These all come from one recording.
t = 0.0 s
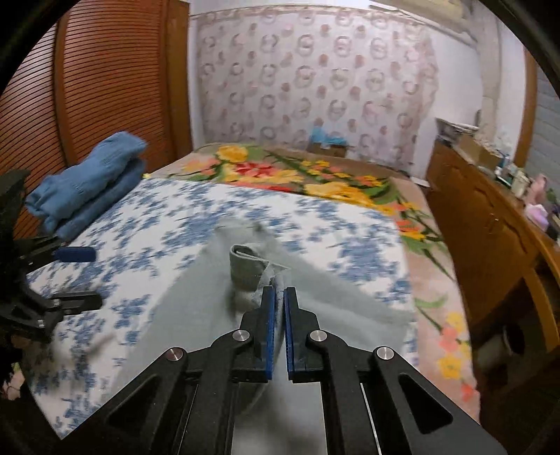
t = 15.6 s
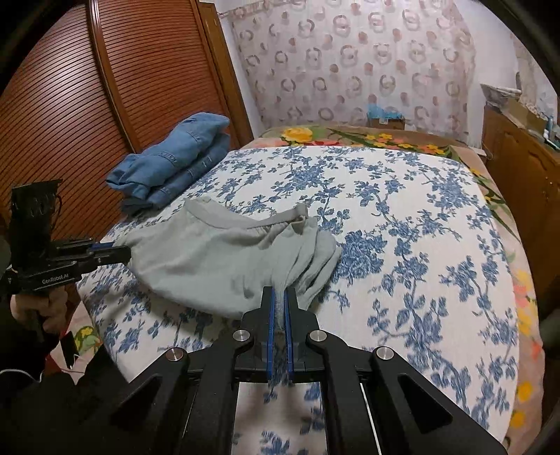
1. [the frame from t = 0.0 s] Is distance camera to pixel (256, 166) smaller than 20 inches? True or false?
false
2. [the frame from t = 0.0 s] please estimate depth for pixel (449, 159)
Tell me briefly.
Pixel (449, 159) has a depth from the camera of 52.6 inches.
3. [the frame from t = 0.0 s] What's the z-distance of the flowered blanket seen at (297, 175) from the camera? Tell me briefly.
Measured from the camera, the flowered blanket seen at (297, 175) is 43.8 inches away.
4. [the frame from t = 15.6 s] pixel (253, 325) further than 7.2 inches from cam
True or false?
false
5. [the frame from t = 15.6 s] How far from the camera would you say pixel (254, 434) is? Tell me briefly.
Seen from the camera, pixel (254, 434) lies at a depth of 4.7 inches.
